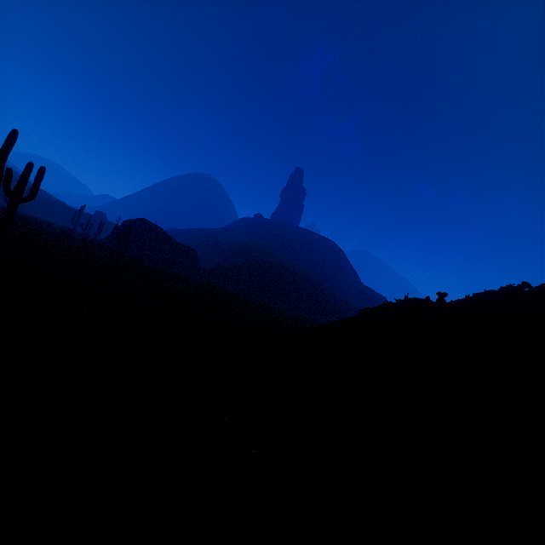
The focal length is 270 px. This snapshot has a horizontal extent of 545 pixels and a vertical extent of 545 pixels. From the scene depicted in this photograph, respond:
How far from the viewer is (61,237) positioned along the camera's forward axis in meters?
20.8

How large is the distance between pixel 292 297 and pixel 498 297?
26.7m

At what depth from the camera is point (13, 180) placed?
65.3 metres

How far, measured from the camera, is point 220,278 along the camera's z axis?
112 ft

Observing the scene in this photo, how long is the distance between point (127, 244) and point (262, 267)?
2069cm

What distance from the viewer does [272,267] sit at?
4259cm

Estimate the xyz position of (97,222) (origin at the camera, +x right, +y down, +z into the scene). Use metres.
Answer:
(-43.15, -12.28, 67.19)

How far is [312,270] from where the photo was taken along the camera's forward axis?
6331cm

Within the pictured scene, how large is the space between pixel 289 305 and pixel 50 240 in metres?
25.1

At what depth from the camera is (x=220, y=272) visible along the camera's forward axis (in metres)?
35.8

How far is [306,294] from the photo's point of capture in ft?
134

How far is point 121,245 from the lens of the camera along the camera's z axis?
2425cm

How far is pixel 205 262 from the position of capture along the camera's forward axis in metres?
55.3

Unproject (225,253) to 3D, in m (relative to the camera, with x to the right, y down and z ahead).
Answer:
(-9.63, -3.90, 55.50)

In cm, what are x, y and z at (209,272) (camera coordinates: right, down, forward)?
(-809, 5, 3475)

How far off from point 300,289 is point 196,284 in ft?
74.7
